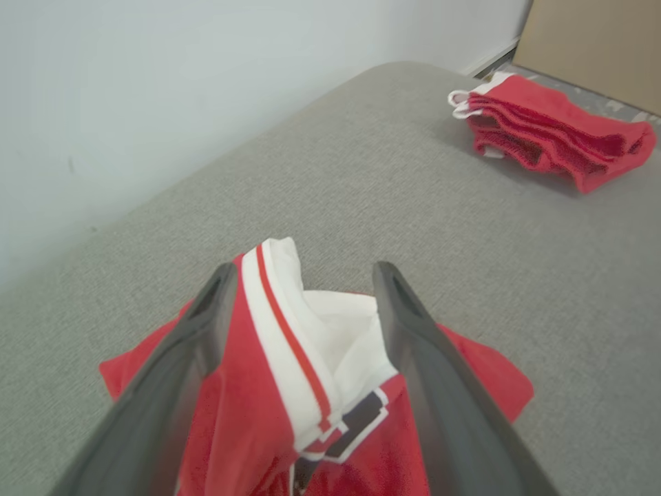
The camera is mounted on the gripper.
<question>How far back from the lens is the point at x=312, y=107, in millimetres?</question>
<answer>421</answer>
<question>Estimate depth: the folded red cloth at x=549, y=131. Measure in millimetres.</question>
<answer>292</answer>
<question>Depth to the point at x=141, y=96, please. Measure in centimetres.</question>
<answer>39.6</answer>
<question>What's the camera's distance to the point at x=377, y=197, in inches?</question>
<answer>11.9</answer>
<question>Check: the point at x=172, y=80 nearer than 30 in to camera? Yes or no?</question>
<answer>yes</answer>
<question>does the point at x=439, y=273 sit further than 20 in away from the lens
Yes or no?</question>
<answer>no</answer>
